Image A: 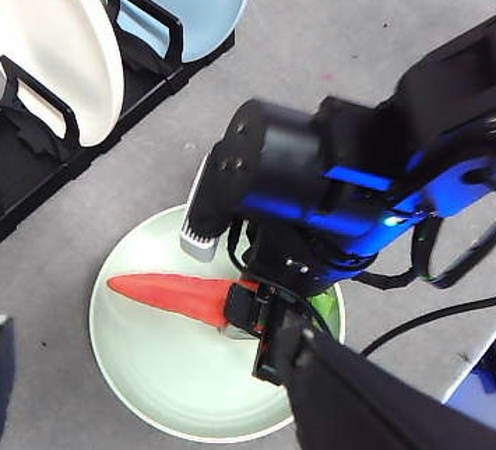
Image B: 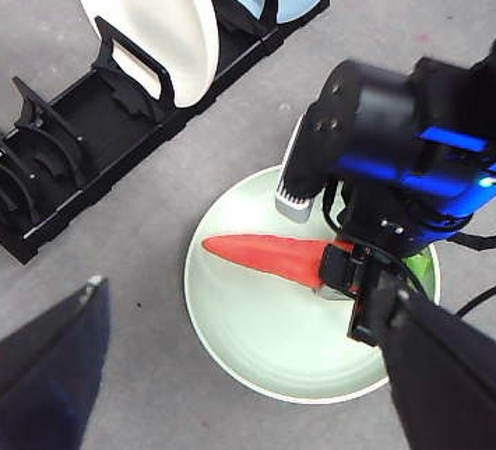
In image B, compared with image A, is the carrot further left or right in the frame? right
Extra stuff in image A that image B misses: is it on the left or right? right
